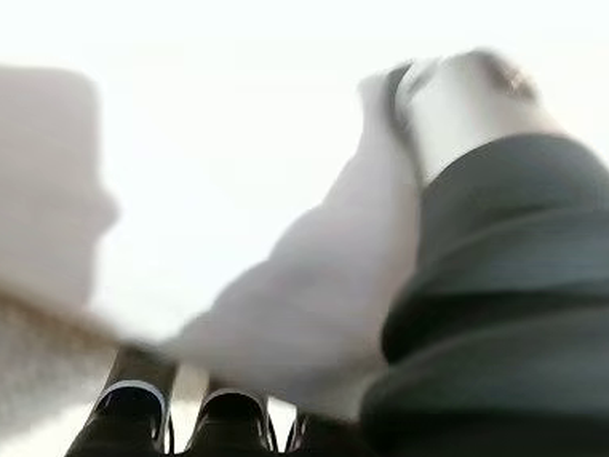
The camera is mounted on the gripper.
[request] Depth to the spot at pixel 234,80, please. Use a full sentence.
[reply] Measured from the camera, the spot at pixel 234,80 is 17.0 cm away.
[request] Estimate how far from the lens the spot at pixel 294,42 is. Use a full sentence.
[reply] Along the camera's viewing axis, the spot at pixel 294,42 is 17.4 cm out.
[request] Find the depth of the spot at pixel 288,152. Use a full sentence.
[reply] The distance from the camera to the spot at pixel 288,152 is 18.5 cm.
[request] Find the depth of the spot at pixel 325,179. Use a full sentence.
[reply] The range from the camera to the spot at pixel 325,179 is 19.5 cm.
